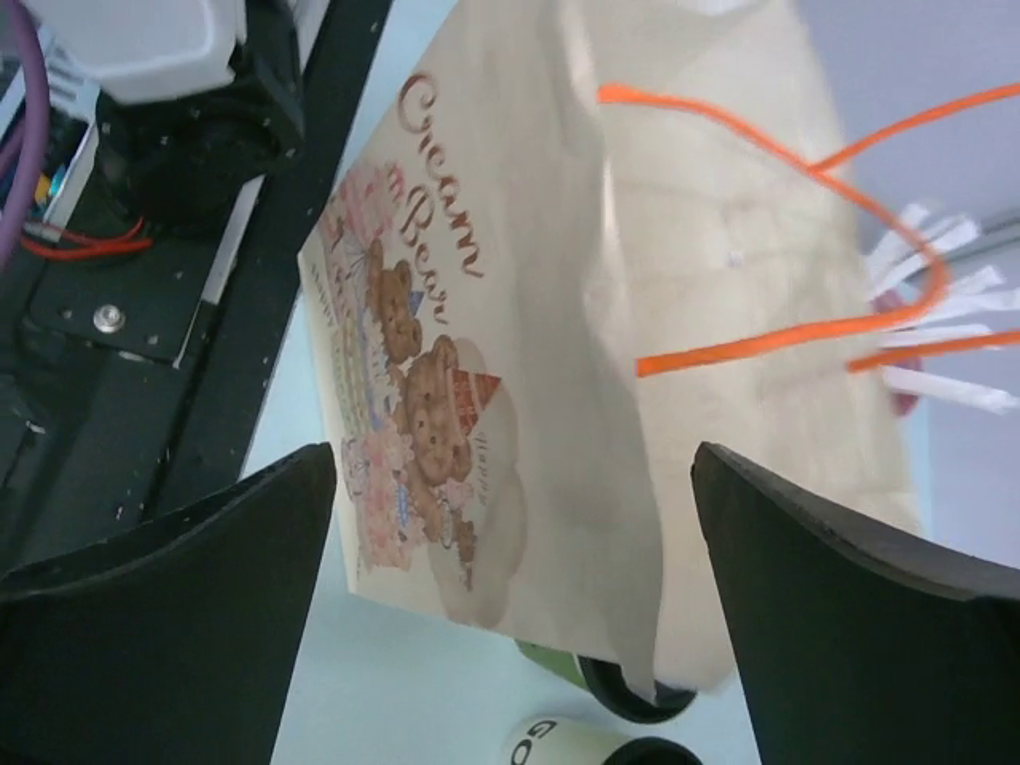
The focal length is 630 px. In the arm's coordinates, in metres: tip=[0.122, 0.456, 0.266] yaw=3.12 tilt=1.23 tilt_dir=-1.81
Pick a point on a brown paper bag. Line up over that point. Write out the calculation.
Brown paper bag: at (526, 238)
Where the gripper would land: (301, 518)
Gap right in the image ~ 0.013 m
Gap up in the image ~ 0.069 m
Image right, in the arm's axes = (cos(yaw), sin(yaw)) = (cos(3.12), sin(3.12)) = (-1.000, 0.022)
Image up, in the arm's axes = (-sin(yaw), cos(yaw)) = (-0.022, -1.000)
Move = gap right * image right + gap up * image up = 0.013 * (-1.000, 0.022) + 0.069 * (-0.022, -1.000) = (-0.015, -0.069) m
New position = tip + move = (0.122, 0.456) + (-0.015, -0.069) = (0.107, 0.387) m
Distance to move = sqrt((-0.015)**2 + (-0.069)**2) = 0.071 m
Lined up before the move (within 0.02 m)? 0.071 >= 0.02, so no
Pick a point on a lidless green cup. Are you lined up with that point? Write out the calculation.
Lidless green cup: at (600, 678)
Where the gripper would land: (301, 518)
Gap right in the image ~ 0.124 m
Gap up in the image ~ -0.077 m
Image right, in the arm's axes = (cos(yaw), sin(yaw)) = (cos(3.12), sin(3.12)) = (-1.000, 0.022)
Image up, in the arm's axes = (-sin(yaw), cos(yaw)) = (-0.022, -1.000)
Move = gap right * image right + gap up * image up = 0.124 * (-1.000, 0.022) + (-0.077) * (-0.022, -1.000) = (-0.122, 0.080) m
New position = tip + move = (0.122, 0.456) + (-0.122, 0.080) = (0.000, 0.536) m
Distance to move = sqrt((-0.122)**2 + 0.080**2) = 0.146 m
Lined up (within 0.02 m)? 0.146 >= 0.02, so no
